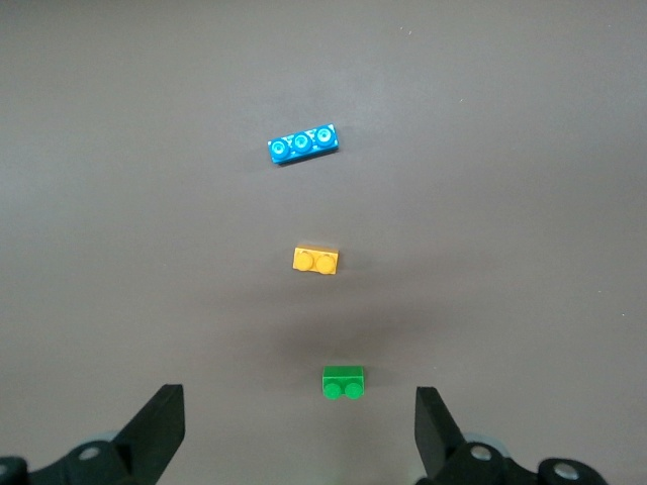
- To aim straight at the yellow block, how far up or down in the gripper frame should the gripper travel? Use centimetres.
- About 0.8 centimetres up.
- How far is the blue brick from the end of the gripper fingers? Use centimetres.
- My estimate: 42.1 centimetres.
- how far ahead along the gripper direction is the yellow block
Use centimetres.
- 40.2 centimetres or so.
